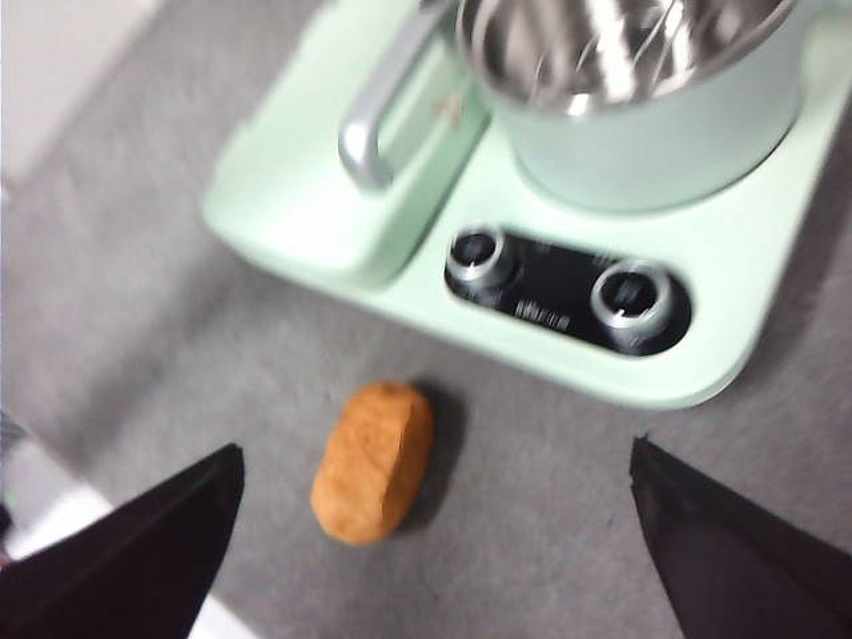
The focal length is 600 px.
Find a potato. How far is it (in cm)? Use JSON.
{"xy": [370, 471], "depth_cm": 31.8}
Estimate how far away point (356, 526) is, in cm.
31.4
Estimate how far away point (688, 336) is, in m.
0.273
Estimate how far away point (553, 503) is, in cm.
32.0
